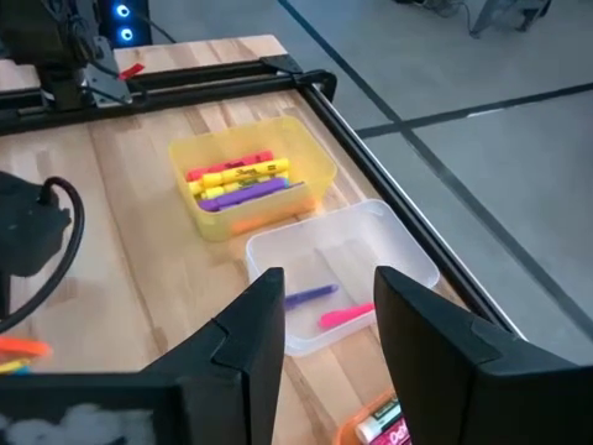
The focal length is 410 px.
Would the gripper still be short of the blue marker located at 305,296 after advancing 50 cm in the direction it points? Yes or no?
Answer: No.
